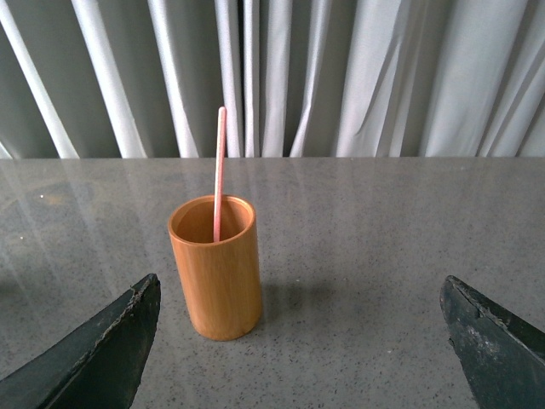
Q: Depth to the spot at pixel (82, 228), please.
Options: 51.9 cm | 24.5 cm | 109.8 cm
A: 51.9 cm
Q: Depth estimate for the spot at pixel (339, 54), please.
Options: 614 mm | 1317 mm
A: 614 mm
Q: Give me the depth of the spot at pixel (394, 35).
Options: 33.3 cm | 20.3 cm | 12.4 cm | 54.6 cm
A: 54.6 cm
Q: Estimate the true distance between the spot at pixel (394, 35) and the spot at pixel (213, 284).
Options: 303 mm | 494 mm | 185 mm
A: 494 mm
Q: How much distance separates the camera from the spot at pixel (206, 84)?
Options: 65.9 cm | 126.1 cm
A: 65.9 cm
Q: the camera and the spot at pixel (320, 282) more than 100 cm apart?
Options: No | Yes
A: No
